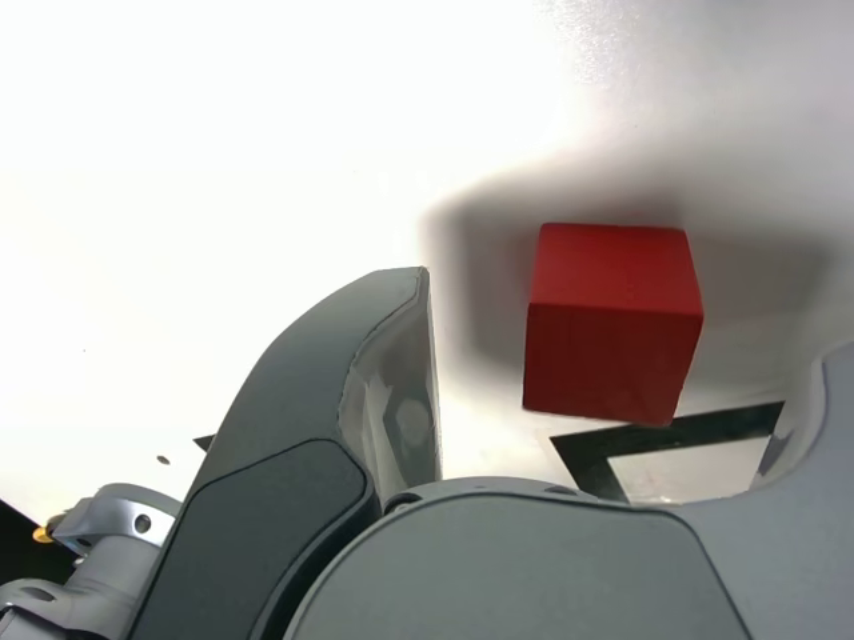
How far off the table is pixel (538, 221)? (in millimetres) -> It's 0 millimetres up.
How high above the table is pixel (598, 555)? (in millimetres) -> It's 112 millimetres up.
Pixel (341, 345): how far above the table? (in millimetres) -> Its height is 79 millimetres.
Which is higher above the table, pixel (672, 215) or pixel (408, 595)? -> It's pixel (408, 595).
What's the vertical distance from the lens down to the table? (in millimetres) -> It's 141 millimetres up.
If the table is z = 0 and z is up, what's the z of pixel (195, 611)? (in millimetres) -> It's 125 millimetres up.
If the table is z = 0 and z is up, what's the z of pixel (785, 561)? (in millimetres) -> Its height is 109 millimetres.
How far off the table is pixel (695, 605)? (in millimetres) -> Its height is 116 millimetres.
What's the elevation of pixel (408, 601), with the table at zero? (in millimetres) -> It's 120 millimetres up.
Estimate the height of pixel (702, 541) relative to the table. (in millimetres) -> Its height is 108 millimetres.
